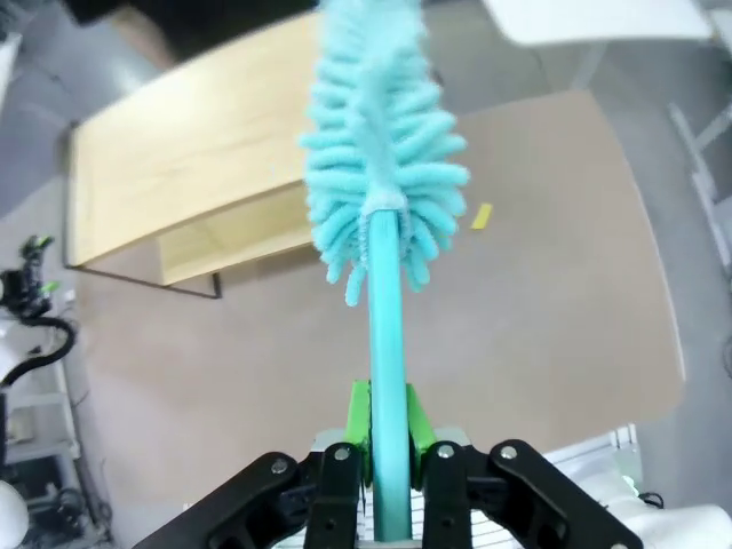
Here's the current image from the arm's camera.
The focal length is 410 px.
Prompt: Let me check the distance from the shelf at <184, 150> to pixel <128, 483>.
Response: 760 mm

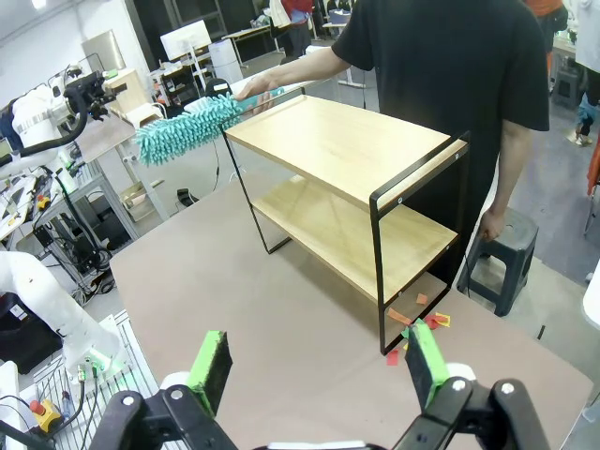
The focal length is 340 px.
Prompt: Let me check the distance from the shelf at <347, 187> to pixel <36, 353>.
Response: 2508 mm

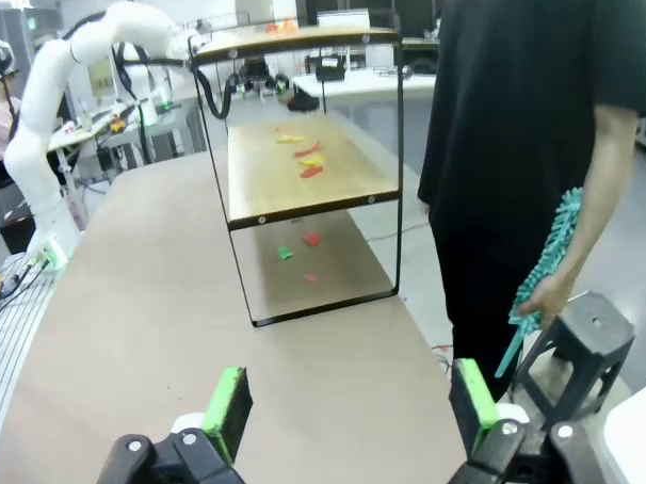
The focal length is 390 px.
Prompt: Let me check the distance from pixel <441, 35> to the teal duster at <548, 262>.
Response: 441 mm

